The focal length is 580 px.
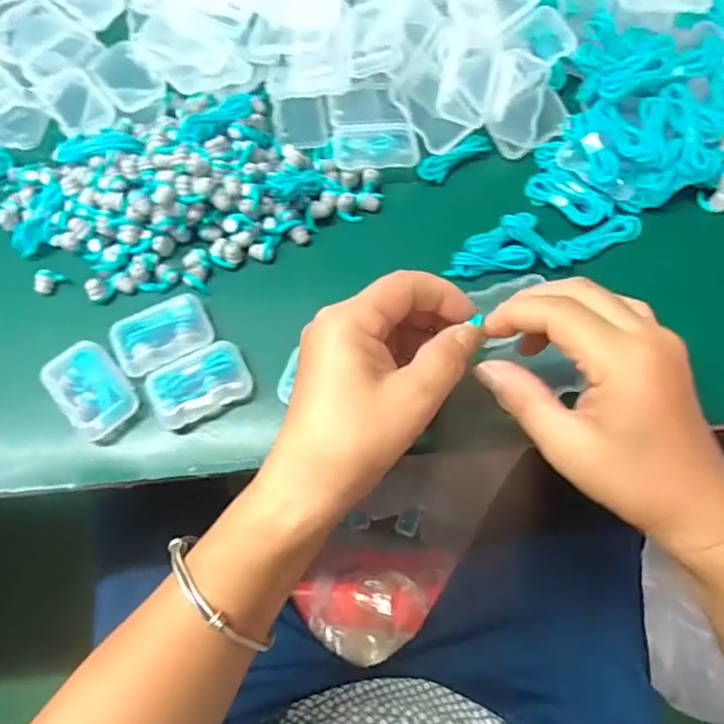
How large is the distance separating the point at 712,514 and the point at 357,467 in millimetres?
142

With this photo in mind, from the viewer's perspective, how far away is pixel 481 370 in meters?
0.269

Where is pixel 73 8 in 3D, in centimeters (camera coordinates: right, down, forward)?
(-21.2, -26.0, 42.6)

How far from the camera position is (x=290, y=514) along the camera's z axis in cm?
23.2

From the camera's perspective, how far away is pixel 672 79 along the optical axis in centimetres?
37.0

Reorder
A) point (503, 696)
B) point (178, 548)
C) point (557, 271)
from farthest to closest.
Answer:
point (503, 696)
point (557, 271)
point (178, 548)

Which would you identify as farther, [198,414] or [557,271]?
[557,271]

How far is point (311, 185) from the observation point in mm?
372

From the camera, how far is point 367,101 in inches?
16.05

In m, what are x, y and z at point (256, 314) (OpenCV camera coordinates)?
(-0.069, -0.031, 0.377)

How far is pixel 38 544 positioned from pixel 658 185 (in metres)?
1.163

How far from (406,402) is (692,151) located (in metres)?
0.267

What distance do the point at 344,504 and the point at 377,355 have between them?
0.063 metres

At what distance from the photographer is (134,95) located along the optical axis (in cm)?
39.9

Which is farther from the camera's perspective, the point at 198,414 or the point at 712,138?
the point at 712,138

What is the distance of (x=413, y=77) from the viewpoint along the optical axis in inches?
15.36

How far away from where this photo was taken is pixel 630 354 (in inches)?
8.87

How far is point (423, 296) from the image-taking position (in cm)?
26.1

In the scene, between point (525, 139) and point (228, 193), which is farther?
point (525, 139)

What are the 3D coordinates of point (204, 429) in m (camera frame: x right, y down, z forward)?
(-0.091, 0.039, 0.334)

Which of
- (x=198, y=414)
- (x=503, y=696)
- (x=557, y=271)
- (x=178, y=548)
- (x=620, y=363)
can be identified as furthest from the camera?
(x=503, y=696)

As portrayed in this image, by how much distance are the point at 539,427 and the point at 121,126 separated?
32.8 centimetres

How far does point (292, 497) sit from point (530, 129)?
0.970 ft
